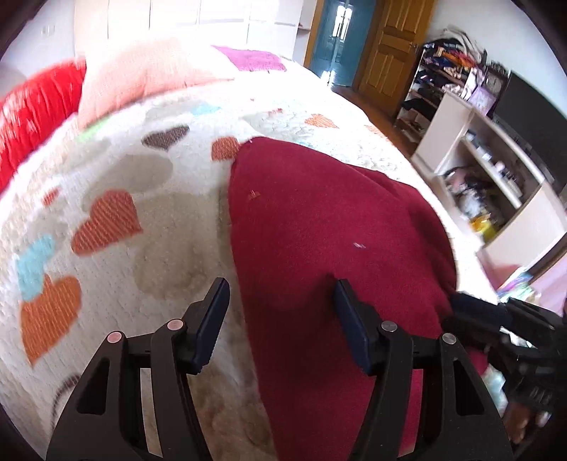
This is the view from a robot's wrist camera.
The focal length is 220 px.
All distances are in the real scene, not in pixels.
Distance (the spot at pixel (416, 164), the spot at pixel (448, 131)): 43.3 centimeters
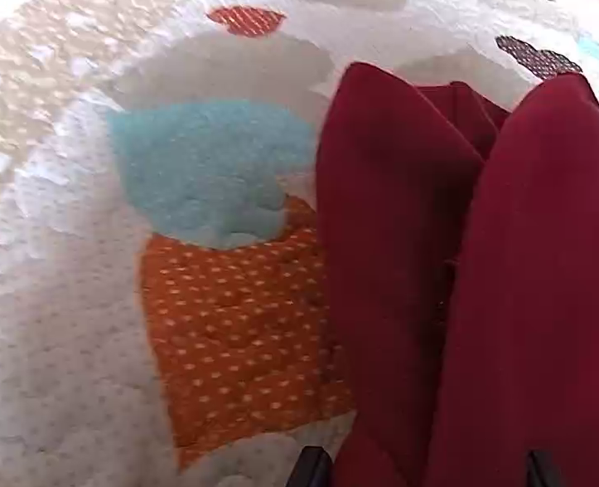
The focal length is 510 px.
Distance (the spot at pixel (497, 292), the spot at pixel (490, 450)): 4.1 centimeters
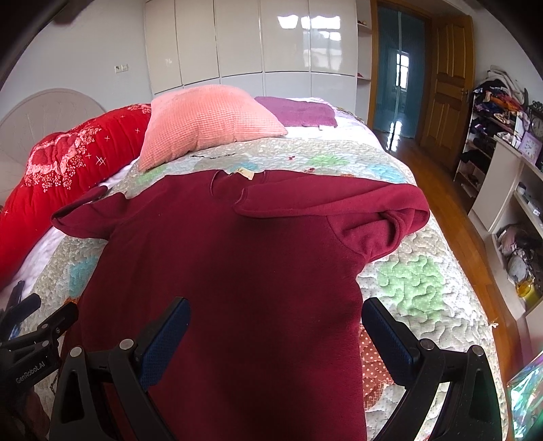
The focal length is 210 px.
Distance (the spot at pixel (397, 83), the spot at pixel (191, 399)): 335.4 centimeters
